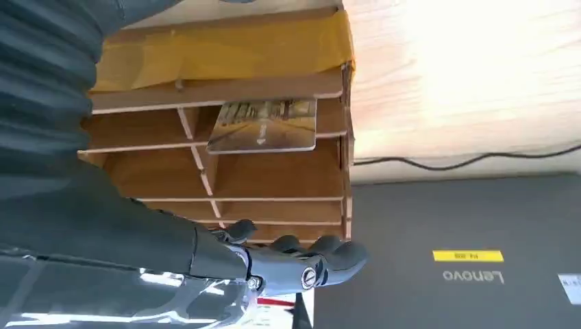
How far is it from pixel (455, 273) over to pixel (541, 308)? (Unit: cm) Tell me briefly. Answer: The actual distance between pixel (455, 273) and pixel (541, 308) is close to 7.9 centimetres.
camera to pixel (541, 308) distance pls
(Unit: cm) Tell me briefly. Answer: In camera coordinates, pixel (541, 308) has a depth of 30.0 centimetres.
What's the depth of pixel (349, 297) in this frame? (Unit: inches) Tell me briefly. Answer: From the lens, pixel (349, 297) is about 13.6 inches away.
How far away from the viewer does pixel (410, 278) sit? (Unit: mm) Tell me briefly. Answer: Pixel (410, 278) is at a depth of 343 millimetres.
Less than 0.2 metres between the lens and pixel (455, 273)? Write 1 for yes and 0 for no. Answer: 0
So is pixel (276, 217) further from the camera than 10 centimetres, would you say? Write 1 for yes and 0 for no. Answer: 1
